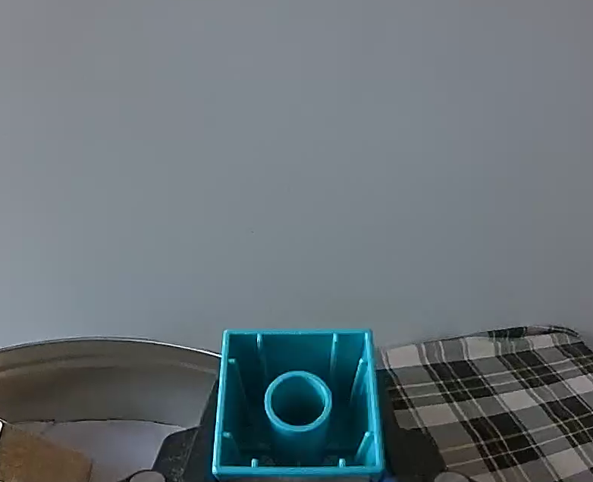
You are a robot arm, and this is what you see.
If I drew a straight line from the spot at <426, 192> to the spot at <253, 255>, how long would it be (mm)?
133 mm
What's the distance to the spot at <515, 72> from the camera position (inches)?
12 in
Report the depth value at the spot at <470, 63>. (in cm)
30 cm
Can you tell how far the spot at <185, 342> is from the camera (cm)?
33 cm
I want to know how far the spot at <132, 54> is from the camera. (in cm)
26 cm
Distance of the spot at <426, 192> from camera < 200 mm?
no
